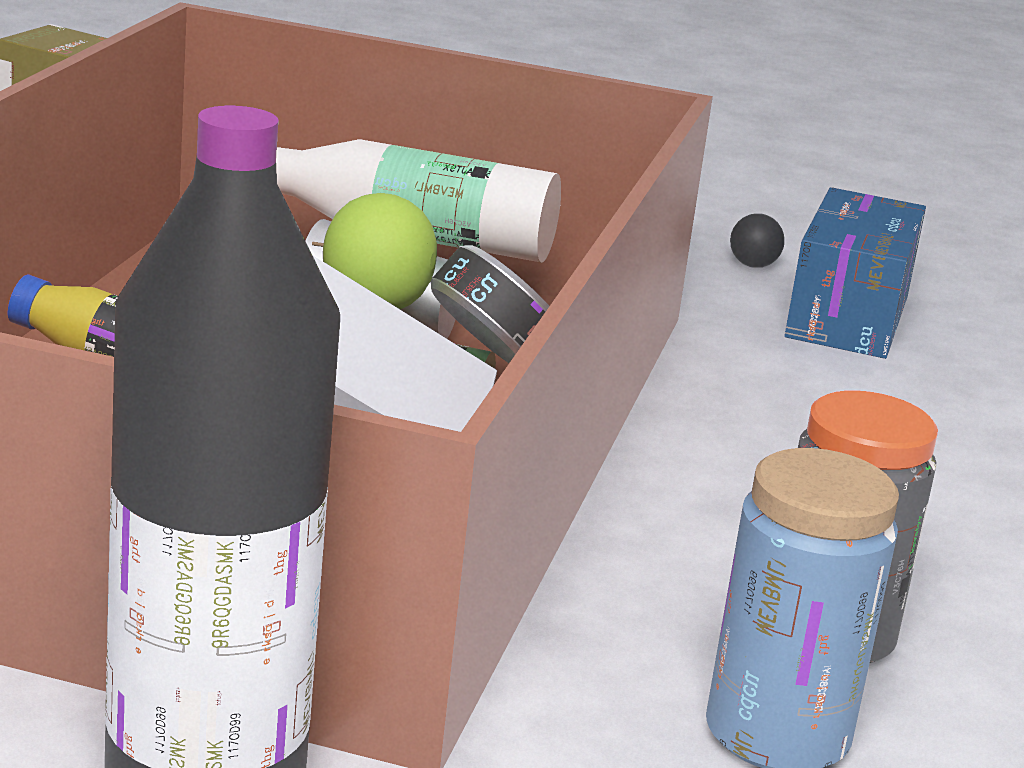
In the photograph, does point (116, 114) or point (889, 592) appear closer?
point (889, 592)

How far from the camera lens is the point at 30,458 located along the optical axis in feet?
2.90

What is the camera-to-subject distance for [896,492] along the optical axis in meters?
0.89

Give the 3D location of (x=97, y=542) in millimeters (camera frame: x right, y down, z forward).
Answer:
(-190, 73, 892)

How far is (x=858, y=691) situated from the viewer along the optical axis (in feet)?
3.00

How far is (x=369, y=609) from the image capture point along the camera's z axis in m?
0.87

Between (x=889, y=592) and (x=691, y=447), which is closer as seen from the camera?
(x=889, y=592)

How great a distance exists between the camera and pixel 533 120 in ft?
4.55

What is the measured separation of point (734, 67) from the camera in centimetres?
209.9

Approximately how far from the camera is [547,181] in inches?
50.11

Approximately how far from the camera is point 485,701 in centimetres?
95.1

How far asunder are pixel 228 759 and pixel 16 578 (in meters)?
0.17

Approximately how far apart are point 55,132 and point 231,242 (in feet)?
1.87

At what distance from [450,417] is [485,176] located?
0.25m

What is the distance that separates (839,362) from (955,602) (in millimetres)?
327

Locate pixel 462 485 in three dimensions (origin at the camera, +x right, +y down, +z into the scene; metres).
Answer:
(-0.021, 0.043, 0.831)

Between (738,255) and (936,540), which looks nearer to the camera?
(936,540)
